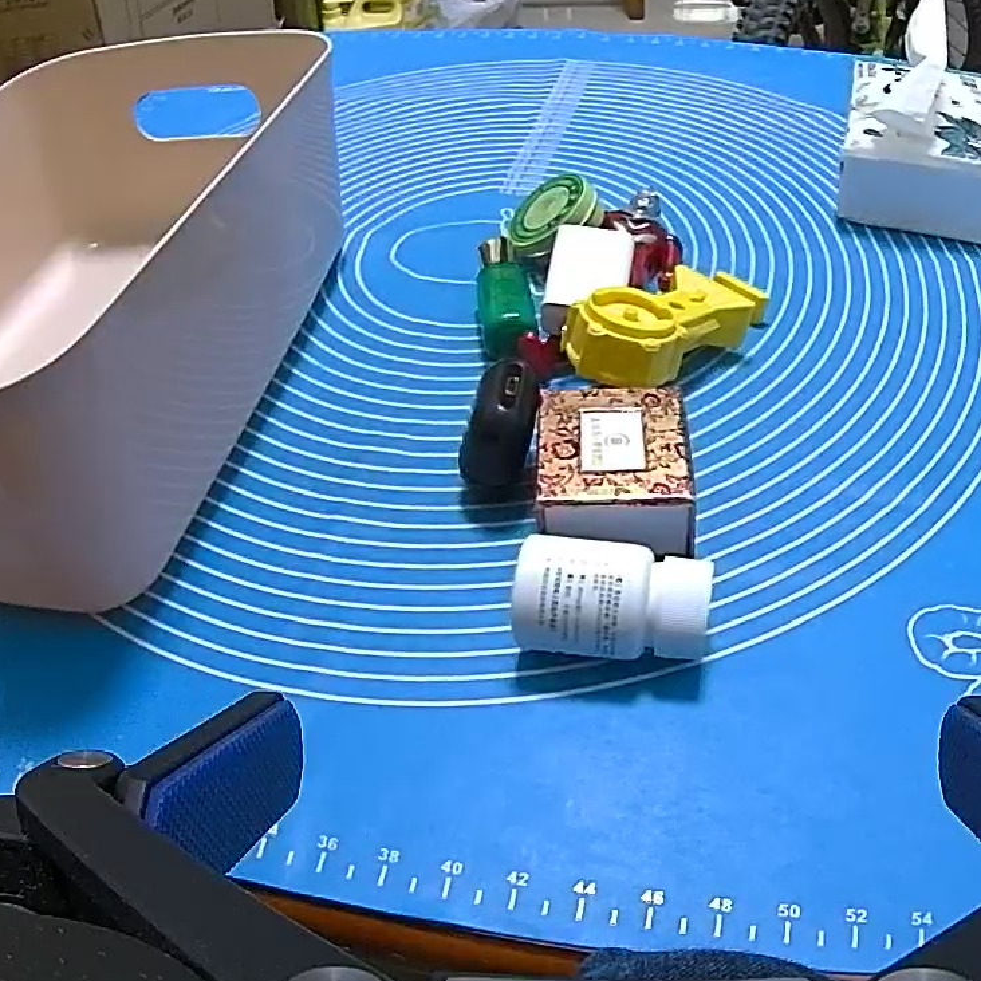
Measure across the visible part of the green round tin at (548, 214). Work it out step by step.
Actual size ≈ 4.8 cm
Opposite edges: (508, 239), (590, 189)
Apparent size = √((590 - 508)² + (239 - 189)²) = 96 px
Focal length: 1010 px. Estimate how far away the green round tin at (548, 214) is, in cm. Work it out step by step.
Distance from the camera = focal length × actual size / apparent size = 1010 × 4.8 / 96 = 50.5 cm
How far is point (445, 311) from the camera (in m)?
0.476
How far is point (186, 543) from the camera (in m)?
0.367
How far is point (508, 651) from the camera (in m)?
0.335
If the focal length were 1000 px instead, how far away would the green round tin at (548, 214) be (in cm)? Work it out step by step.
Distance from the camera = focal length × actual size / apparent size = 1000 × 4.8 / 96 = 50.0 cm
